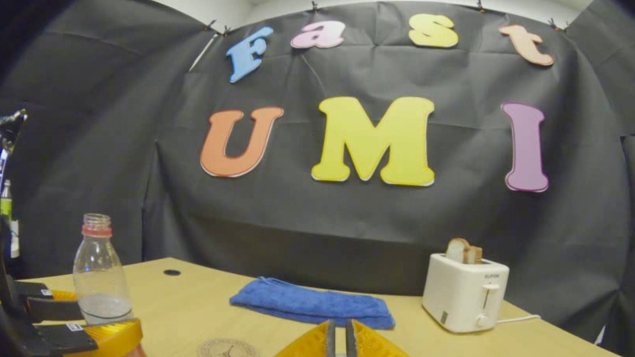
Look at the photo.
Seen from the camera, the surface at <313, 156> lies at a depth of 74cm.
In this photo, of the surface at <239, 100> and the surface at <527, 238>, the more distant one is the surface at <239, 100>.
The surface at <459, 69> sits 66cm from the camera.
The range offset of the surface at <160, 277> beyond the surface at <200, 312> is 15cm.
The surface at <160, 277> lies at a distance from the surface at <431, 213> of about 77cm.
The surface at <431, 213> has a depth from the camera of 60cm.
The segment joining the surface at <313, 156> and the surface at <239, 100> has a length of 43cm.
